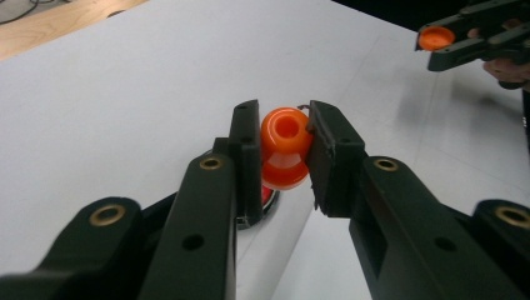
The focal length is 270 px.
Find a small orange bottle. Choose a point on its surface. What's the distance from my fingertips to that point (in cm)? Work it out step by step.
Where the fingertips would meet: pixel (277, 138), depth ≈ 10.8 cm
Small orange bottle: pixel (285, 138), depth ≈ 10.2 cm
Forward = object depth - fingertip depth = 10.2 - 10.8 = -0.6 cm
Right of the fingertips ≈ 0.3 cm
Down from the fingertips ≈ 0.0 cm
Total distance = √(forward² + right² + down²) = √((-0.6)² + 0.3² + 0.0²) = 0.7 cm
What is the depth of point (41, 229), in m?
0.173
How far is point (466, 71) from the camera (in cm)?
37.4
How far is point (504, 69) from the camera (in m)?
0.270
